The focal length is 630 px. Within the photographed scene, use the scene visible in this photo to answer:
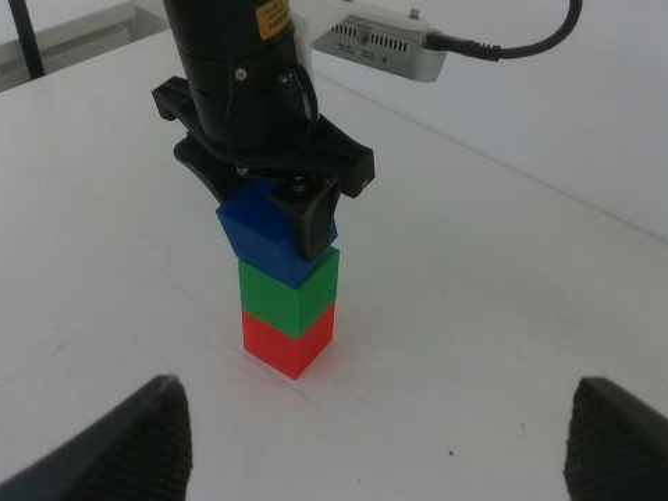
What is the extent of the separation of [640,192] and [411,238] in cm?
23.3

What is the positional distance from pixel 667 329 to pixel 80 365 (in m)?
0.485

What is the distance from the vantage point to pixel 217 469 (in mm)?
426

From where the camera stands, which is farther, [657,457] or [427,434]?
[427,434]

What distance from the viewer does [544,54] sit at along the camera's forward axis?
0.606 m

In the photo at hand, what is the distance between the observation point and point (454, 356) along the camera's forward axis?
50.3 centimetres

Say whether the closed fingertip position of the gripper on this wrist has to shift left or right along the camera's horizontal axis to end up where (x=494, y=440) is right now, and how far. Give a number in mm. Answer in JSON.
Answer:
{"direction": "right", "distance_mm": 107}

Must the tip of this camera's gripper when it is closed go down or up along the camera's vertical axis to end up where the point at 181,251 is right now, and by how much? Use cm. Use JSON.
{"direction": "up", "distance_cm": 3.1}

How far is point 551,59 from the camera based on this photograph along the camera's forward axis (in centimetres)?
60.4

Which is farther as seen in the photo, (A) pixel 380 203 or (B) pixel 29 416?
(A) pixel 380 203

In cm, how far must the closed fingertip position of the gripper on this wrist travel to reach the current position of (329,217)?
25.2

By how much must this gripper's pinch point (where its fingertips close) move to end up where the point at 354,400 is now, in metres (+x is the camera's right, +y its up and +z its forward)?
(0.005, -0.080, 0.349)

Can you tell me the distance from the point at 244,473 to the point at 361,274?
205 mm

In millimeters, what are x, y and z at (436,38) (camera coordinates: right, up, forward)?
(55, 113, 335)

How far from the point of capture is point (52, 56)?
86.9cm

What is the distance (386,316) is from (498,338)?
96 mm

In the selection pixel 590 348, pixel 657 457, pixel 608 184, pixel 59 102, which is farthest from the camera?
pixel 59 102

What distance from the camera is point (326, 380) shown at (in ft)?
1.575

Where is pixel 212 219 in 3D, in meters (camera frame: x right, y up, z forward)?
(-0.115, 0.030, 0.599)

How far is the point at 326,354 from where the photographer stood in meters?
0.498

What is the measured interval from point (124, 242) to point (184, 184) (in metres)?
0.094

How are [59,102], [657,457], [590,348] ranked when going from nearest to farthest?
[657,457] < [590,348] < [59,102]

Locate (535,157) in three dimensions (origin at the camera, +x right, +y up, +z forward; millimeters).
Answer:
(217, 100, 676)

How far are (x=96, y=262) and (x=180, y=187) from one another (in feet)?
0.389

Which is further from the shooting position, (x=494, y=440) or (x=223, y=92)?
(x=494, y=440)

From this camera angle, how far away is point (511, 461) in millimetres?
443

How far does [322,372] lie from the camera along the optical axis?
0.485 metres
